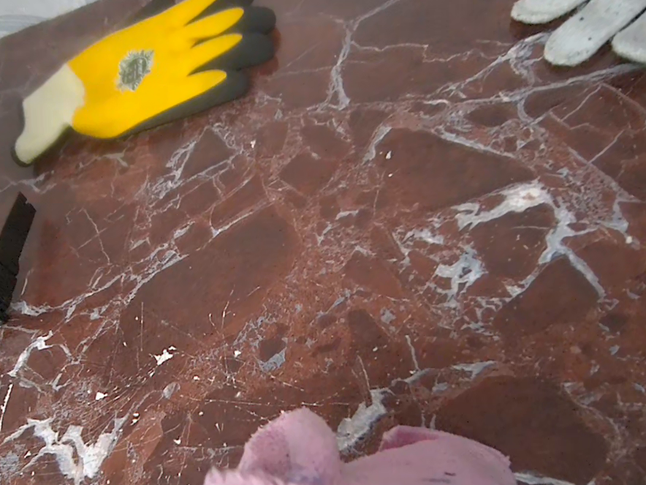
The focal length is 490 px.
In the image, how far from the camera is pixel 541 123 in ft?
1.121

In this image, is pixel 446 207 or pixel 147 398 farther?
pixel 446 207

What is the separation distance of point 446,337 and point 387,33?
234mm

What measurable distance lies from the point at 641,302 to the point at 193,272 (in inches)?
10.13

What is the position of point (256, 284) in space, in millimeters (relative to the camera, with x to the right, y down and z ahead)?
(-46, 27, 322)

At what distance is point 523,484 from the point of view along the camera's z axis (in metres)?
0.239

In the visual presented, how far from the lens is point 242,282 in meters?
0.325

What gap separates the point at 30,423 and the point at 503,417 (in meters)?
0.295

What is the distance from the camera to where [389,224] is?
326 mm

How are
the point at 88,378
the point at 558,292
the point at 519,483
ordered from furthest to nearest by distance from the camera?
the point at 88,378, the point at 558,292, the point at 519,483

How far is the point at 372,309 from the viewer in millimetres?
299

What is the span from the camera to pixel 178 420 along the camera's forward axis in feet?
0.931

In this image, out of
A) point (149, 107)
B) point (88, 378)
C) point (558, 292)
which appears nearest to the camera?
point (558, 292)

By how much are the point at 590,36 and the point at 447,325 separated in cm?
19.9

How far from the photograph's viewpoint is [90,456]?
28.1cm

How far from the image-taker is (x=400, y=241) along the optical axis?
1.046ft

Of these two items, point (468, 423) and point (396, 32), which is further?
point (396, 32)

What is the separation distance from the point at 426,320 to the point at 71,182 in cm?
31.3

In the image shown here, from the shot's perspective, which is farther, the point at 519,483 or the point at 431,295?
the point at 431,295

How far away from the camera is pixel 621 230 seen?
29.6cm

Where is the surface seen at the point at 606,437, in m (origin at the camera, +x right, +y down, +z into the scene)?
(0.131, 0.087, 0.245)

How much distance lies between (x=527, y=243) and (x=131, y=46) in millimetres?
348

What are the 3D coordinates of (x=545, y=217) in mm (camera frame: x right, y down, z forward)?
(123, -10, 309)
